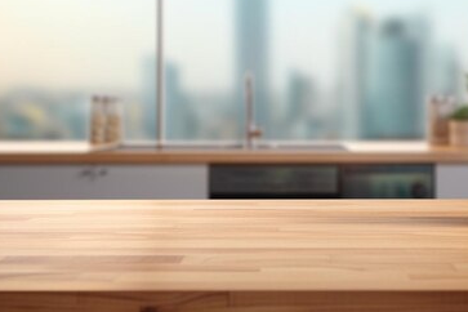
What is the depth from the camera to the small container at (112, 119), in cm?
389.5
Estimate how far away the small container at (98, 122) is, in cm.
384.6
